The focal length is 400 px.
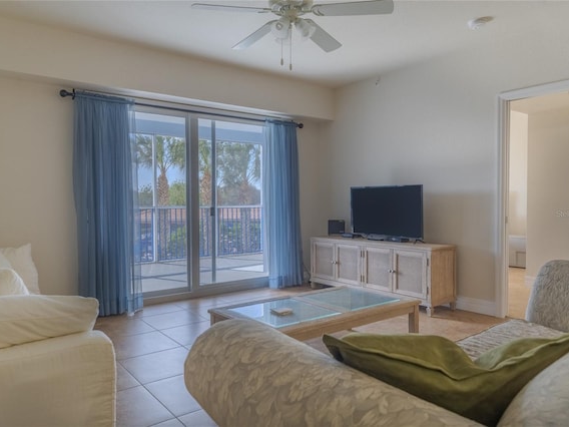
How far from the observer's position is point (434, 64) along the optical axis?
171 inches

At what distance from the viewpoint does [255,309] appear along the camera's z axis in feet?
8.86

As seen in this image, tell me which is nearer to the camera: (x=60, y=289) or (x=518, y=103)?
(x=60, y=289)

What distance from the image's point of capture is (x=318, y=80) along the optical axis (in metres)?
5.12

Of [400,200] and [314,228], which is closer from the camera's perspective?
[400,200]

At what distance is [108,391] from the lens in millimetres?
1370

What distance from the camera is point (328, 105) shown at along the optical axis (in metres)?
5.49

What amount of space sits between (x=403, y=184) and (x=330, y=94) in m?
1.73

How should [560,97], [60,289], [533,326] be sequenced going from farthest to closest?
1. [560,97]
2. [60,289]
3. [533,326]

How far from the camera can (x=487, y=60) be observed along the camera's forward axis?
12.9 feet

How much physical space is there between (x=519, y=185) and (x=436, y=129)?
153 inches

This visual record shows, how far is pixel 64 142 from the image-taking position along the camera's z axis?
12.4 ft

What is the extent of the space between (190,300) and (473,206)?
127 inches

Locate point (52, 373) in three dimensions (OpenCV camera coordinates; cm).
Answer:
(-75, 52, 126)

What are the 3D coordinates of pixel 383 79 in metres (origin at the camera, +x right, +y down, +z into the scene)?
(1.20, -1.64, 4.89)

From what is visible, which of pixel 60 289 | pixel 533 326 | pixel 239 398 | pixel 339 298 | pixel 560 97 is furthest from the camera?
pixel 560 97

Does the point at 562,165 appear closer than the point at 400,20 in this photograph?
No

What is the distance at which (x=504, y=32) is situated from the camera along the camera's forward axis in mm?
3710

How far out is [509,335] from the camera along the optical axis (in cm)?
212

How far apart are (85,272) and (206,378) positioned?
318cm

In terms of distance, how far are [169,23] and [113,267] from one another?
7.69 feet

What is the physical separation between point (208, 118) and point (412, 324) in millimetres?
3236

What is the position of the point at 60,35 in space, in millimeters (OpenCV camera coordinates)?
(-2015, -1600, 3497)
